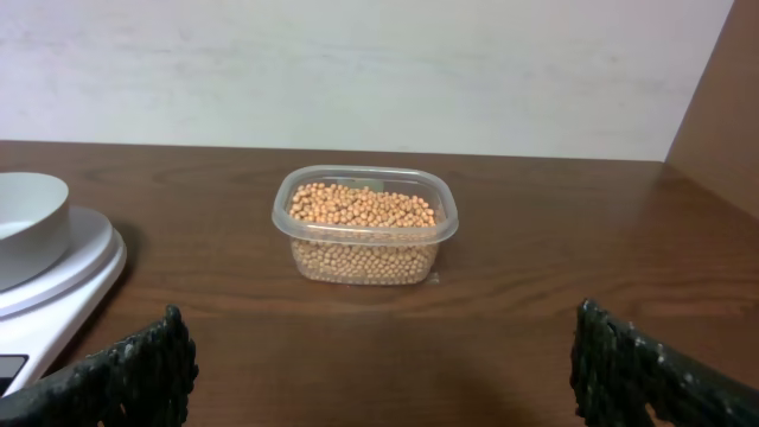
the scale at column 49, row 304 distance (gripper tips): 0.304 m
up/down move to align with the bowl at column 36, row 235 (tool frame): 0.054 m down
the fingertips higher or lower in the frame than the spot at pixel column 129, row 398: higher
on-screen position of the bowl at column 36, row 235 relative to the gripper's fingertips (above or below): above
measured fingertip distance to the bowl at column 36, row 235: 0.291 m
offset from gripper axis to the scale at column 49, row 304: 0.240 m to the left, 0.107 m down
